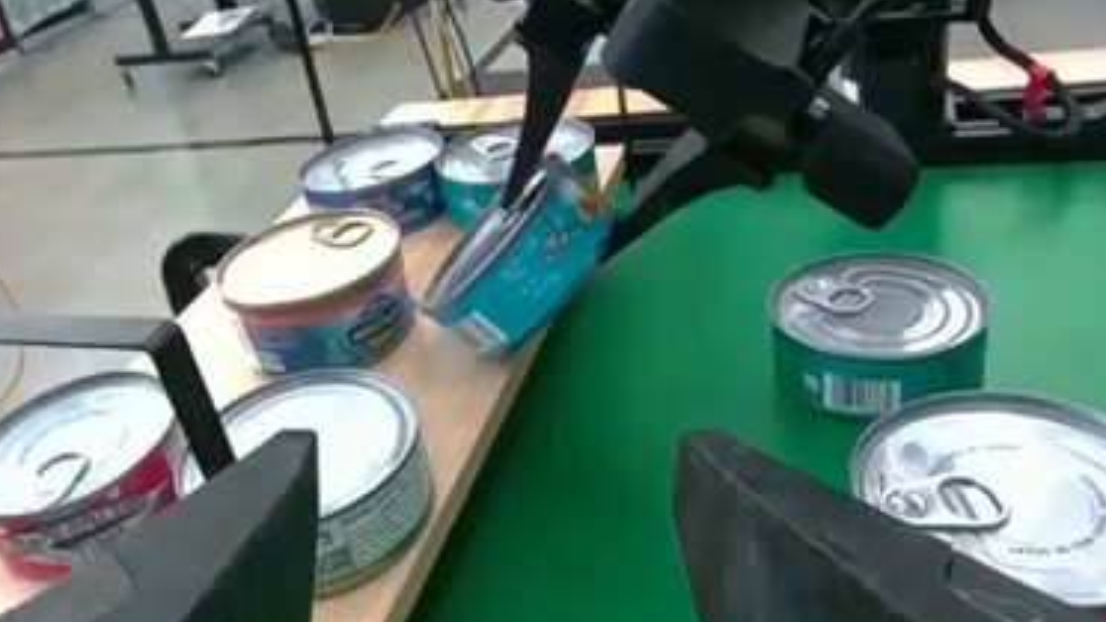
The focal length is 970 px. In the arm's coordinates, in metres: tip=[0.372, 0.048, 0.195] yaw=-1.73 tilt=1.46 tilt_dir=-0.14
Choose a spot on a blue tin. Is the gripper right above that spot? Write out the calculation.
Blue tin: pixel (512, 272)
Spot straight below the gripper: below the picture
Error right in the picture ≈ 0.010 m
Error up in the picture ≈ 0.241 m
Picture right, in the arm's axes = (cos(yaw), sin(yaw)) = (cos(-1.73), sin(-1.73)) = (-0.159, -0.987)
Picture up, in the arm's axes = (-sin(yaw), cos(yaw)) = (0.987, -0.159)
Move = error right · picture right + error up · picture up = 0.010 · (-0.159, -0.987) + 0.241 · (0.987, -0.159) = (0.236, -0.048) m
New position = tip + move = (0.372, 0.048) + (0.236, -0.048) = (0.608, 0.000) m
Length of the move = √(0.236² + (-0.048)²) = 0.241 m
Lined up (within 0.02 m)? 0.241 ≥ 0.02, so no
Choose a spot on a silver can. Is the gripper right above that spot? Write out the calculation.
Silver can: pixel (349, 406)
Spot straight below the gripper: below the picture
Error right in the picture ≈ -0.056 m
Error up in the picture ≈ 0.203 m
Picture right, in the arm's axes = (cos(yaw), sin(yaw)) = (cos(-1.73), sin(-1.73)) = (-0.159, -0.987)
Picture up, in the arm's axes = (-sin(yaw), cos(yaw)) = (0.987, -0.159)
Move = error right · picture right + error up · picture up = -0.056 · (-0.159, -0.987) + 0.203 · (0.987, -0.159) = (0.209, 0.023) m
New position = tip + move = (0.372, 0.048) + (0.209, 0.023) = (0.581, 0.071) m
Length of the move = √(0.209² + 0.023²) = 0.210 m
Lined up (within 0.02 m)? 0.210 ≥ 0.02, so no
